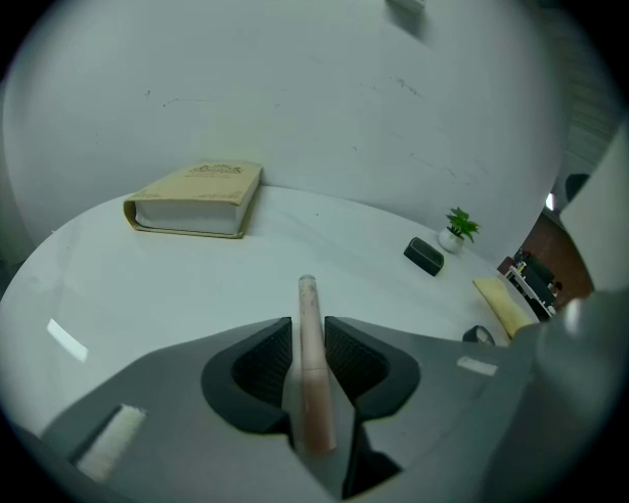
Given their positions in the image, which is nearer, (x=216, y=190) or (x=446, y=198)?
(x=216, y=190)

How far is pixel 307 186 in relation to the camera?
35.3cm

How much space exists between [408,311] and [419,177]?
1.305 ft

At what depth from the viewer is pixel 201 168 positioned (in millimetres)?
221

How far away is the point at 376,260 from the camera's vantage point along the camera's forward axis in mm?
209

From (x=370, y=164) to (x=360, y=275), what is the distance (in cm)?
29.7

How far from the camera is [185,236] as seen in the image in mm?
152

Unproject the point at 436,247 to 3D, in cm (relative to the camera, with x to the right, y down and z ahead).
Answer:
(27.9, -0.6, 30.2)

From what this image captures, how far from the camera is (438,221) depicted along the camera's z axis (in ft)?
1.534

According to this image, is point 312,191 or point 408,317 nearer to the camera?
point 408,317

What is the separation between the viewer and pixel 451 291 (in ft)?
0.631

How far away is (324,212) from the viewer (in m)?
0.290

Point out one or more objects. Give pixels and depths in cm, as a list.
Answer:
- makeup tube (310, 318): 11.5 cm

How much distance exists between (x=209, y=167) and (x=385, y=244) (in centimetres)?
35.2

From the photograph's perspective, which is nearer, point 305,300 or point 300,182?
point 305,300

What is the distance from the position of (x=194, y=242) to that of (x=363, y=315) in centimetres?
19.7

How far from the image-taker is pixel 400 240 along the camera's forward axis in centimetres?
27.7

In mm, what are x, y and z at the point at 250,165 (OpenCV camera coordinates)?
(-136, -183, 284)
